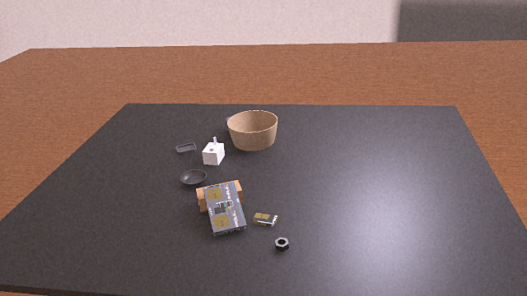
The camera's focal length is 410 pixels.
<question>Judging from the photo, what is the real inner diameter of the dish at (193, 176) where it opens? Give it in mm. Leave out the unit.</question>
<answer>78</answer>
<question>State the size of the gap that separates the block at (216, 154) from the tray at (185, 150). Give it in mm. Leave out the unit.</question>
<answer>62</answer>
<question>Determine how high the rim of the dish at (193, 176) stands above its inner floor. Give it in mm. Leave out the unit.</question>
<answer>16</answer>
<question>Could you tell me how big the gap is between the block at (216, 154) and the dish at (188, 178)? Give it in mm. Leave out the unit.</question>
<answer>61</answer>
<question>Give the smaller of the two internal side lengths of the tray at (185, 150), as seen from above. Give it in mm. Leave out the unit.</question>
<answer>45</answer>
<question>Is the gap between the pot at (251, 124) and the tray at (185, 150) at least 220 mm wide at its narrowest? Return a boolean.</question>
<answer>False</answer>
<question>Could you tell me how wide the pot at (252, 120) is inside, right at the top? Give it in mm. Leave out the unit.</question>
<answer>179</answer>
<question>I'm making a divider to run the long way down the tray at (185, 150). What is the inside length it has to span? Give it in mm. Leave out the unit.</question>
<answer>62</answer>
